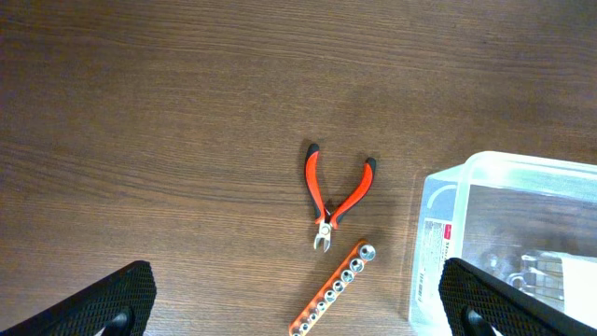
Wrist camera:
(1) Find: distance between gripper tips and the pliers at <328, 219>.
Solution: ~22.3 cm
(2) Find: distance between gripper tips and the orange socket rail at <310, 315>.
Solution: ~23.8 cm
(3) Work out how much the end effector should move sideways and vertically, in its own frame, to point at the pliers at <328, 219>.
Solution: 3.1 cm to the right, 11.4 cm down
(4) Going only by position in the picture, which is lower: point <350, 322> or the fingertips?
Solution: point <350, 322>
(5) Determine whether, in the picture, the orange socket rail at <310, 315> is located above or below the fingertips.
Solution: below
